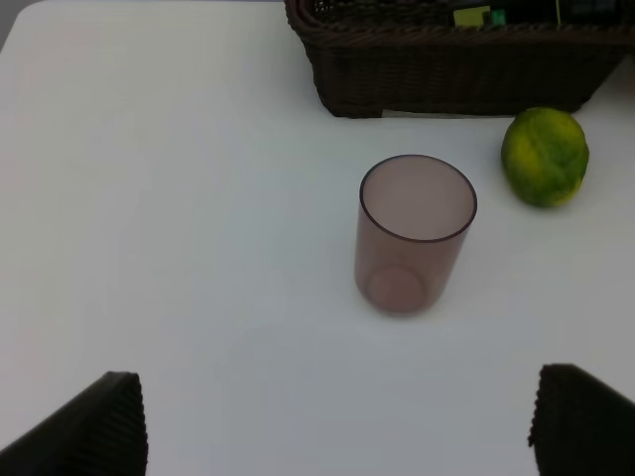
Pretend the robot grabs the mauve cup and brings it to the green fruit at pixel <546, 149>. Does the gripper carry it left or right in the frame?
Right.
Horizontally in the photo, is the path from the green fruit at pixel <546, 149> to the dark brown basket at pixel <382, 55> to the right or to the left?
Left.
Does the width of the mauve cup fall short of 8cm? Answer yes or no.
Yes.
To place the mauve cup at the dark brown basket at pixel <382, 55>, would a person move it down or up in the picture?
Up.
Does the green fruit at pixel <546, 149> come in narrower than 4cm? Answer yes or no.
No.
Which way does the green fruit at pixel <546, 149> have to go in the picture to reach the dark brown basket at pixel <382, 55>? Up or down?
Up.
